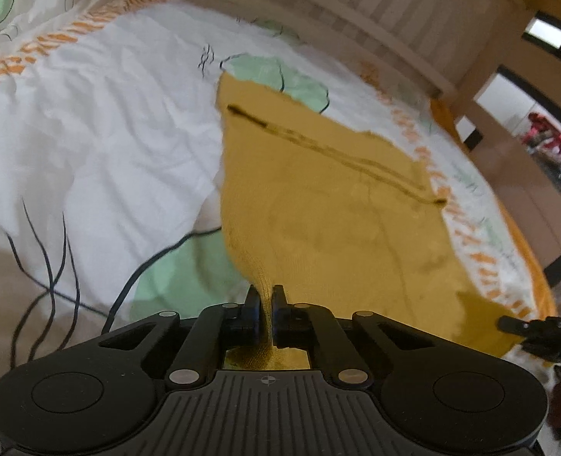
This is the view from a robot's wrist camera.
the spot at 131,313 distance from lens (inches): 5
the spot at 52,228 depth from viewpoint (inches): 5
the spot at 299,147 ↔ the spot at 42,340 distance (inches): 13
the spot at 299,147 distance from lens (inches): 14
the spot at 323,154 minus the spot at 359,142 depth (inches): -3
